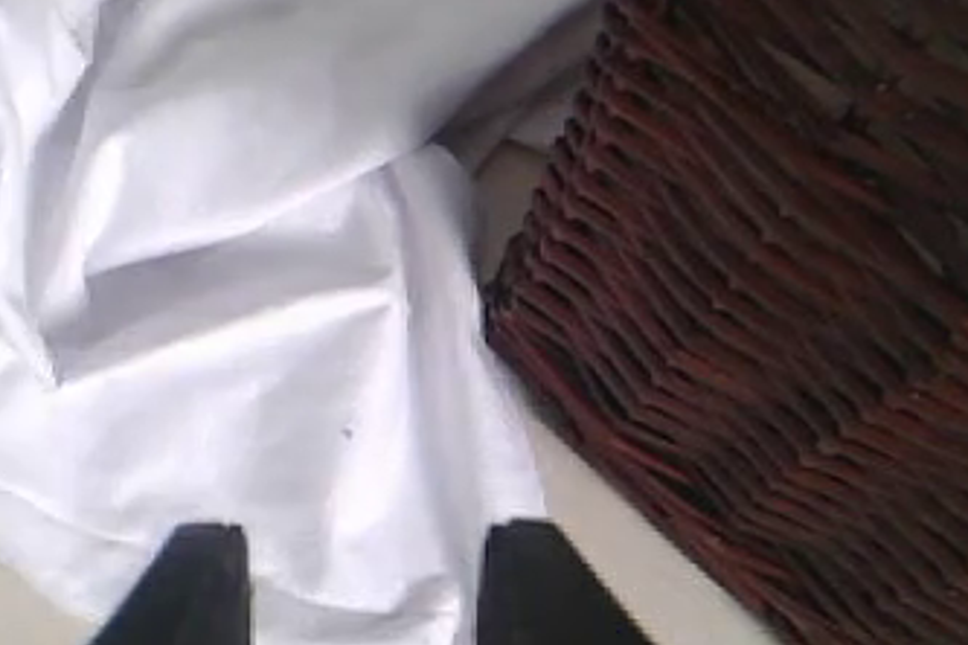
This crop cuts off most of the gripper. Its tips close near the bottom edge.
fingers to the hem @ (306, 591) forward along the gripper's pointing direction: 28.0 centimetres
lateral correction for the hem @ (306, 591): Left
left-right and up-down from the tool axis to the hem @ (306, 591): Left by 1.3 centimetres, then down by 18.9 centimetres
